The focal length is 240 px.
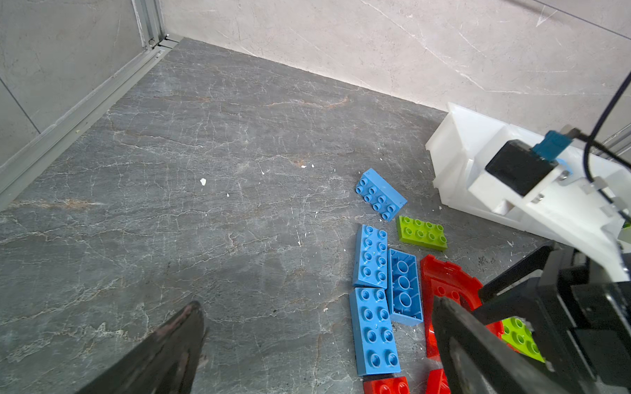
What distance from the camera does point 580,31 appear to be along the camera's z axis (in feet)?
1.464

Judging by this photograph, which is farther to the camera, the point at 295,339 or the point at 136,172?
the point at 136,172

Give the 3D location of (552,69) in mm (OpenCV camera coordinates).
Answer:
(537, -269, 502)

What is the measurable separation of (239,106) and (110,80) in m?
0.239

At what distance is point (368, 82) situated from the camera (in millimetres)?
542

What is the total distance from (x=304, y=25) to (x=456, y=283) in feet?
1.639

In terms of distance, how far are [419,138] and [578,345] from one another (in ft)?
1.234

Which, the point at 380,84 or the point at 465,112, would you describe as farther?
the point at 380,84

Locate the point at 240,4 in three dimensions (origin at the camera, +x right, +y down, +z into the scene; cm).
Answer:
(-14.7, -35.4, 44.5)

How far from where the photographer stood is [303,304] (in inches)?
9.17

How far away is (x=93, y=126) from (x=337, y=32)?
1.437 ft

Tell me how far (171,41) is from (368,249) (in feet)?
1.757

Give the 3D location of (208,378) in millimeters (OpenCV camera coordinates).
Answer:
(-81, 128, 188)

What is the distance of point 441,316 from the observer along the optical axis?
0.303ft

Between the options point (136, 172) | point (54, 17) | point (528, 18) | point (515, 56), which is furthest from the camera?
point (515, 56)

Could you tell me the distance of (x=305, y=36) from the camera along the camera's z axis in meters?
0.479

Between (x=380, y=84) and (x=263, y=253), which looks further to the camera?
(x=380, y=84)

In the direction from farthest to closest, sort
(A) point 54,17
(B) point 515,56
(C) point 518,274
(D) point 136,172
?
(B) point 515,56, (A) point 54,17, (D) point 136,172, (C) point 518,274

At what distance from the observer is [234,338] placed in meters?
0.205

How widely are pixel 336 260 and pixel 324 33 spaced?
43.8 cm

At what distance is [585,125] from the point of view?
598 millimetres

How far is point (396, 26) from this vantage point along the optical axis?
0.460 meters

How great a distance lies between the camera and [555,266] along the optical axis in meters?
0.149
